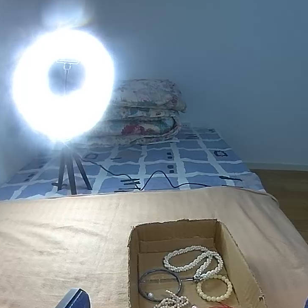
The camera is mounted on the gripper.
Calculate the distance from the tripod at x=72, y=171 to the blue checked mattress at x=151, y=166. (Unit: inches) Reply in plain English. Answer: Straight-line distance, the tripod at x=72, y=171 to the blue checked mattress at x=151, y=166: 12.8 inches.
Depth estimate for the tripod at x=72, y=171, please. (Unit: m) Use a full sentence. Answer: Looking through the camera, the tripod at x=72, y=171 is about 0.714 meters away.
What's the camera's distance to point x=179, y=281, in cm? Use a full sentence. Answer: In this image, the depth of point x=179, y=281 is roughly 36.6 centimeters.
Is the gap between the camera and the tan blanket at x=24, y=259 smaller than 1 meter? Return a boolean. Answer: True
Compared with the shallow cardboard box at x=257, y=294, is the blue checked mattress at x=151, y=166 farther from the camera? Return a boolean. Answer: True
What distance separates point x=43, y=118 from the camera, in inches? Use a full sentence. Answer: From where the picture was taken, point x=43, y=118 is about 27.0 inches away.
